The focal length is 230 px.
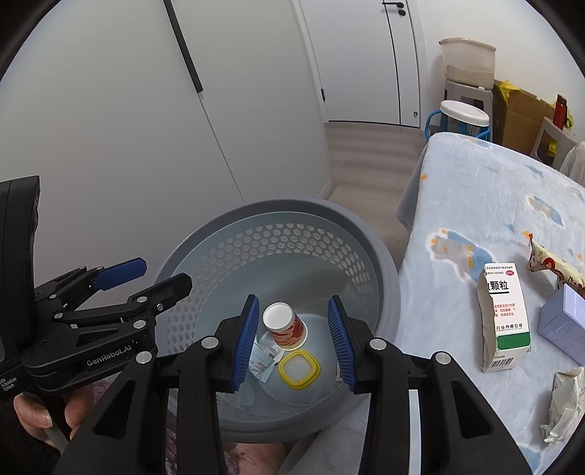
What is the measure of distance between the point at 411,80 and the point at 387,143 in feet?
1.841

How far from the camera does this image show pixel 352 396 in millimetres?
116

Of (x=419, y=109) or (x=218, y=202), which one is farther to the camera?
(x=419, y=109)

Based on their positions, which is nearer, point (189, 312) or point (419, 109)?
point (189, 312)

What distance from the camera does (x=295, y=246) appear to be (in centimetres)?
31.8

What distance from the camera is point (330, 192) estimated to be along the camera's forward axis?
3.427 ft

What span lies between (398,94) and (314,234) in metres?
1.634

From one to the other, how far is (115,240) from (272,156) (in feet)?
1.602

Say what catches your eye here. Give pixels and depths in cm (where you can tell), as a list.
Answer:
- light blue blanket (494, 205)
- lavender box (565, 322)
- crumpled tissue (565, 402)
- cup (283, 325): 35.5 cm
- snack wrapper (554, 267)
- torn medicine box (503, 314)

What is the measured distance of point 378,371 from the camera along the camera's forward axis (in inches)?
2.56

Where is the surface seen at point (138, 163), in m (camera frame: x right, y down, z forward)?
(-0.282, -0.150, 0.320)

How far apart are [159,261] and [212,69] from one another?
17.43 inches

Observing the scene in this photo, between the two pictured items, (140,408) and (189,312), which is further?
(189,312)

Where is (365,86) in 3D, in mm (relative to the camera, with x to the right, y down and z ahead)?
(548, -1208, 1330)

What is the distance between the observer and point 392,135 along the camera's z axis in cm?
137.1

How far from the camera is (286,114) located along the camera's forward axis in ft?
2.064

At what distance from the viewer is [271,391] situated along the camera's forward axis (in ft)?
1.132

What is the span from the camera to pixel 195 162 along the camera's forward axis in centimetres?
42.9
